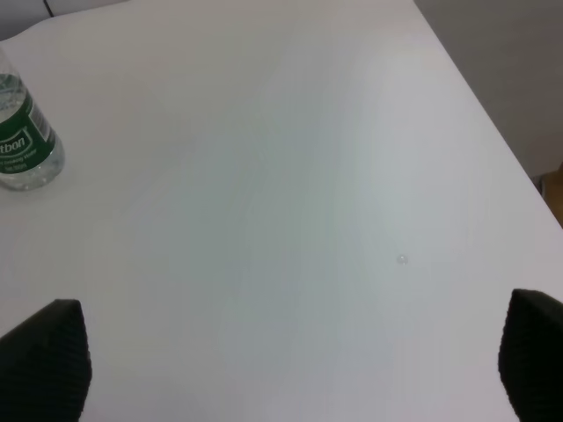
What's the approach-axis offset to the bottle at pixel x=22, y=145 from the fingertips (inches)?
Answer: 12.5 inches.
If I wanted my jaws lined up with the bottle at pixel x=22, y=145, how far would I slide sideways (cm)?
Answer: Left 20.8 centimeters.
